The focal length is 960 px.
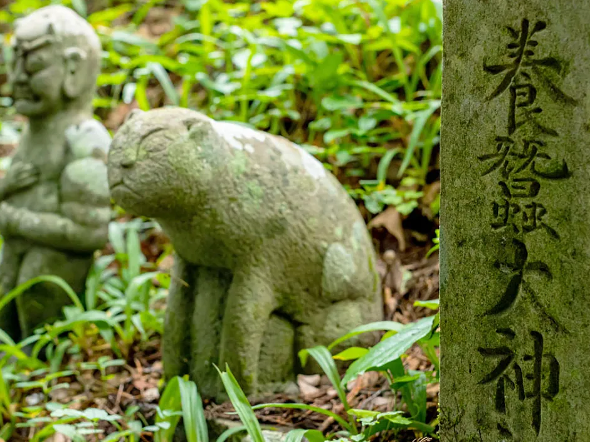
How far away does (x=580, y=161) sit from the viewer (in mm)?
1963

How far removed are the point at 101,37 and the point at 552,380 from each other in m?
3.93

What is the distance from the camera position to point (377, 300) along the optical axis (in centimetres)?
330

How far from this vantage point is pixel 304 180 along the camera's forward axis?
3062 mm

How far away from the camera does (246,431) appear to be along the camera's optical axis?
295cm

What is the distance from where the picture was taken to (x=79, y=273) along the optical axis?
3.86 m

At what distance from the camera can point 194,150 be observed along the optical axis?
284 cm

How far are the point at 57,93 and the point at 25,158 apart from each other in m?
0.31

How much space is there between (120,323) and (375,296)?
1.22 m

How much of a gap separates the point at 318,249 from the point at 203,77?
64.0 inches

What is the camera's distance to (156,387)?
341 centimetres

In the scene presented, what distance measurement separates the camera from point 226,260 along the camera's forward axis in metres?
3.00

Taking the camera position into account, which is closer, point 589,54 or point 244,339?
point 589,54

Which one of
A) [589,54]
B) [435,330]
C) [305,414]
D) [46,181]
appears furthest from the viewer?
[46,181]

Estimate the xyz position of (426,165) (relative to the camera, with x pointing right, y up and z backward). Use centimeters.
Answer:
(53, 23, -391)

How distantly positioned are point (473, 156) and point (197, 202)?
100 cm

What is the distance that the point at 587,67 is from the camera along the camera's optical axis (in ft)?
6.28

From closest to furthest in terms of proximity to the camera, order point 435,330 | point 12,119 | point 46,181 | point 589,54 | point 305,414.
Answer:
point 589,54 → point 435,330 → point 305,414 → point 46,181 → point 12,119

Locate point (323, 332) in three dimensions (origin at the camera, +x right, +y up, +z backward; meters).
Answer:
(0.09, -0.37, -3.16)

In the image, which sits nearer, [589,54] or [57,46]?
[589,54]

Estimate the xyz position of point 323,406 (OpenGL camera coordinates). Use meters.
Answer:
(0.09, -0.59, -3.06)

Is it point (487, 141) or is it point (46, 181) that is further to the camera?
point (46, 181)

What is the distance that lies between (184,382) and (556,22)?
65.8 inches
